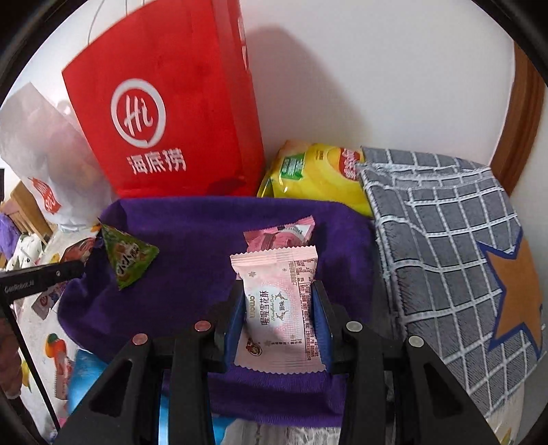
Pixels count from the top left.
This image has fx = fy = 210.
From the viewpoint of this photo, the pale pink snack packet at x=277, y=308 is 10.3 centimetres away.
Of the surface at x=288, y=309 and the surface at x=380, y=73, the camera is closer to the surface at x=288, y=309.
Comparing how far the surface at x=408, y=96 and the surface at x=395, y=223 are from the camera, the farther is the surface at x=408, y=96.
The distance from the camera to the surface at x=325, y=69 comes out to 21.2 centimetres.
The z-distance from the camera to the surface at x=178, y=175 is 22.0 centimetres.
